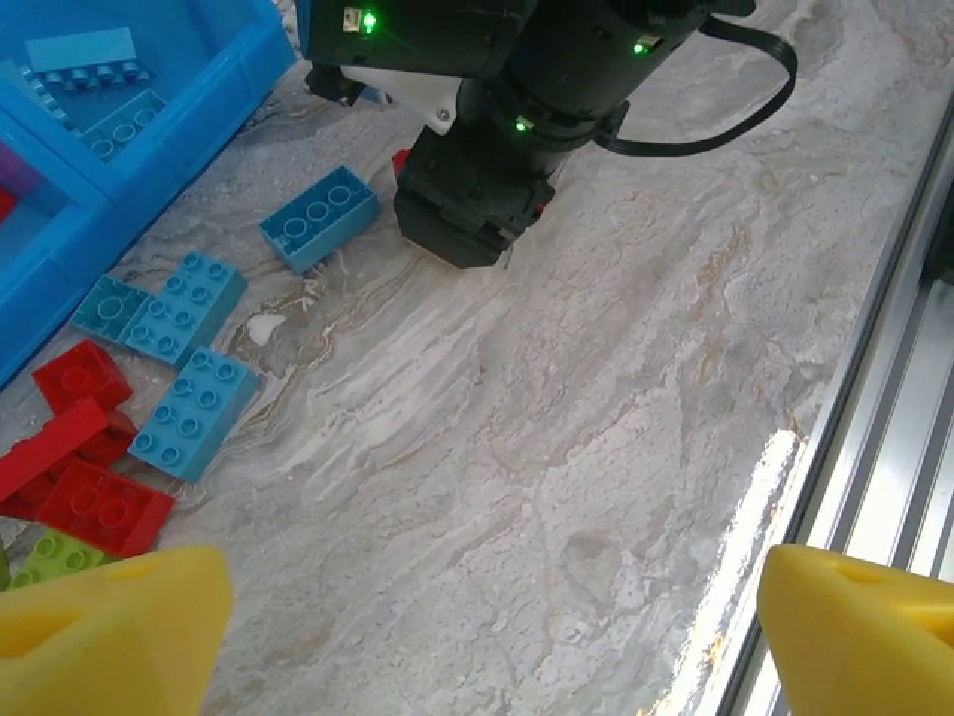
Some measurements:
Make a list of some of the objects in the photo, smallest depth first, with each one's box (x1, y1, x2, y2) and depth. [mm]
1. green toy brick: [12, 530, 115, 588], 265 mm
2. red toy brick: [0, 398, 110, 500], 276 mm
3. red toy brick: [37, 459, 174, 558], 278 mm
4. blue toy brick: [128, 348, 259, 483], 290 mm
5. red toy brick: [33, 340, 133, 415], 300 mm
6. blue toy brick: [125, 252, 247, 368], 318 mm
7. blue toy brick: [70, 276, 151, 346], 321 mm
8. blue plastic tray: [0, 0, 294, 386], 335 mm
9. blue toy brick: [259, 166, 380, 274], 339 mm
10. blue toy brick: [82, 90, 165, 161], 354 mm
11. red toy brick: [0, 186, 16, 222], 355 mm
12. blue toy brick: [0, 60, 79, 136], 360 mm
13. blue toy brick: [25, 27, 151, 92], 369 mm

